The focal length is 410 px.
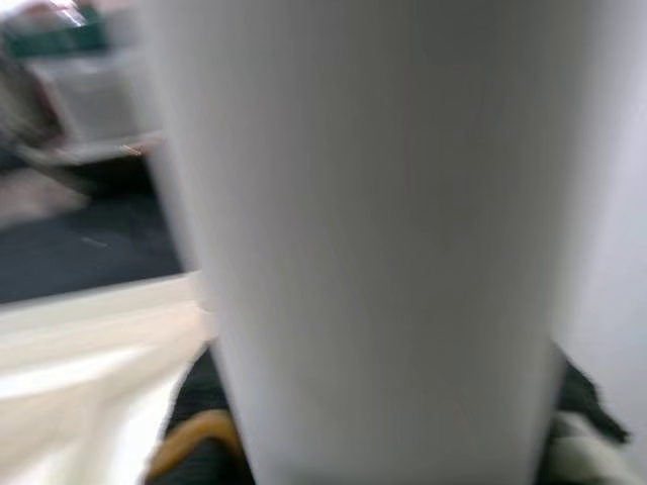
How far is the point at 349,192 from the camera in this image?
0.046 metres

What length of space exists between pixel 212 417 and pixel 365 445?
2.5 centimetres

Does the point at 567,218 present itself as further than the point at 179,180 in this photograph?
Yes

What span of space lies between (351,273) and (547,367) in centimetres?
3.6

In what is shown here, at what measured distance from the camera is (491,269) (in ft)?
0.168

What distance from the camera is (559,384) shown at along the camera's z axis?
6.5 cm

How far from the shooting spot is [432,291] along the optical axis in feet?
0.164

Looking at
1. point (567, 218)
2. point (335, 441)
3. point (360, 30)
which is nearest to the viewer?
point (360, 30)

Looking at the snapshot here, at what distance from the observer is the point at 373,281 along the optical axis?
50 mm

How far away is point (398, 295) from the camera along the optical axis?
0.050m

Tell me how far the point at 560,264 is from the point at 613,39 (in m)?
0.121

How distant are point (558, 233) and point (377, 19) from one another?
0.051 meters

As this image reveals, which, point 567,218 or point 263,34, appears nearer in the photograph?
point 263,34

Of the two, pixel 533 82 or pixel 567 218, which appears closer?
pixel 533 82

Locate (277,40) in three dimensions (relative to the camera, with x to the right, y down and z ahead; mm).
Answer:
(-5, -20, 41)

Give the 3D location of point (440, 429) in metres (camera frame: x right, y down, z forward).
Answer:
(0.017, 0.029, 0.061)

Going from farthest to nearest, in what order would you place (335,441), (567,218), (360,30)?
(567,218)
(335,441)
(360,30)

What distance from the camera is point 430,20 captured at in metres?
0.039

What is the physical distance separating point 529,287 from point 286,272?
0.033m

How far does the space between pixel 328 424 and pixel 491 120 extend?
4.8 cm

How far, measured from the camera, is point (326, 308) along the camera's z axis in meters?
0.052

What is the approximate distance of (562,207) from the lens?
73mm

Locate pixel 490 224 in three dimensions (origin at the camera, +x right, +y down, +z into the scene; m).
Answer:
(0.020, -0.001, 0.049)
